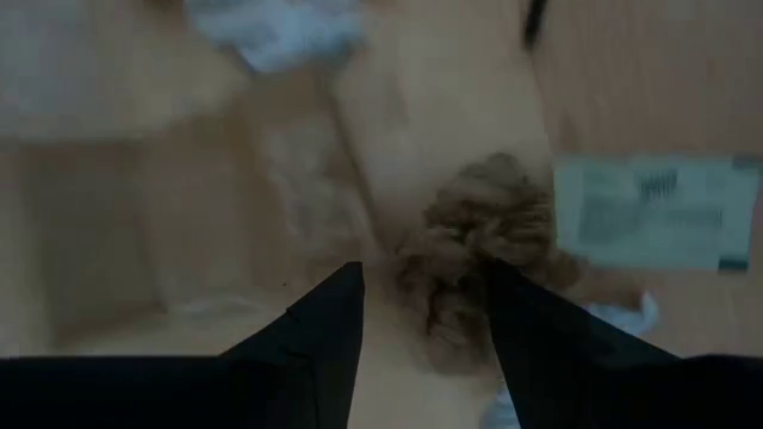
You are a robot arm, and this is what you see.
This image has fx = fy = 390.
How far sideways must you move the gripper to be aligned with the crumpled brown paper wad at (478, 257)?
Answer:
Right: 0.7 in.
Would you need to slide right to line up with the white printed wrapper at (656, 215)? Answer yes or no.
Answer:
Yes.
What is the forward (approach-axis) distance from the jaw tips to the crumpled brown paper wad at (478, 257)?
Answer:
0.4 in.
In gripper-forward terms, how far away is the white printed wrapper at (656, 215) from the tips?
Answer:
0.6 in.
